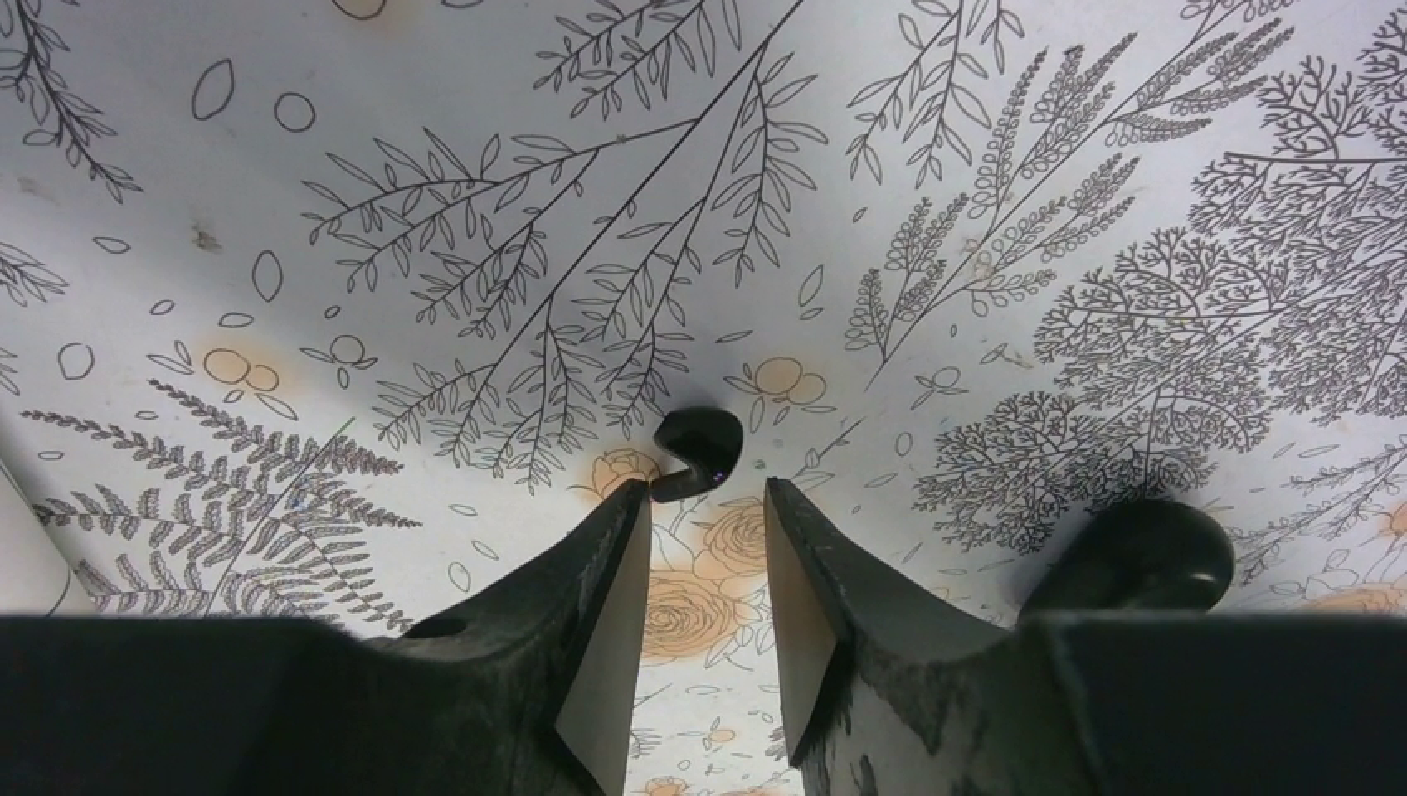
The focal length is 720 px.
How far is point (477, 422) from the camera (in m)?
0.15
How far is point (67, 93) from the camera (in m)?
0.11
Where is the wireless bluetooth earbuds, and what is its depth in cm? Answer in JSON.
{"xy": [701, 445], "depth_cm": 15.0}
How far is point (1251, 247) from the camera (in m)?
0.14
